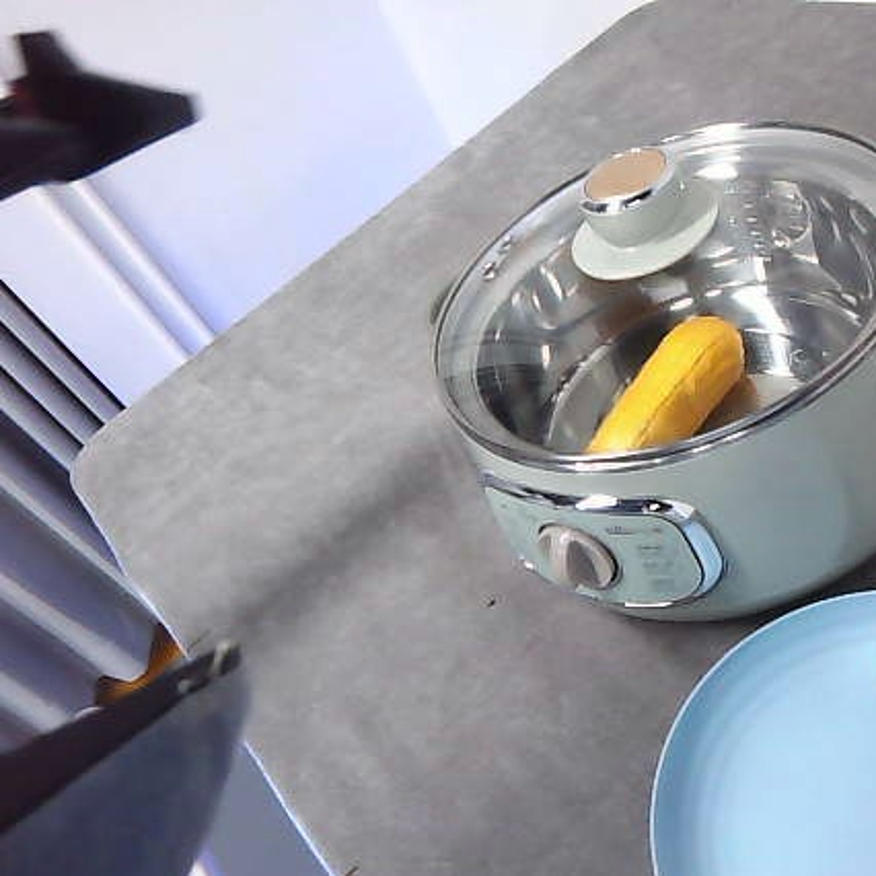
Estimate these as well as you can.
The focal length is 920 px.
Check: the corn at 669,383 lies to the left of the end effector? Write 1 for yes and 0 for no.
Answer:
0
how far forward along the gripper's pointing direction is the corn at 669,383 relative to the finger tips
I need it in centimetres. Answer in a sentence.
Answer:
Along where the gripper points, the separation between its tips and the corn at 669,383 is 34.7 cm.
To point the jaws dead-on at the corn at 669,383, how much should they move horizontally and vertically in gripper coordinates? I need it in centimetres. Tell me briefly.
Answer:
It's 4.9 cm right and 4.8 cm down.
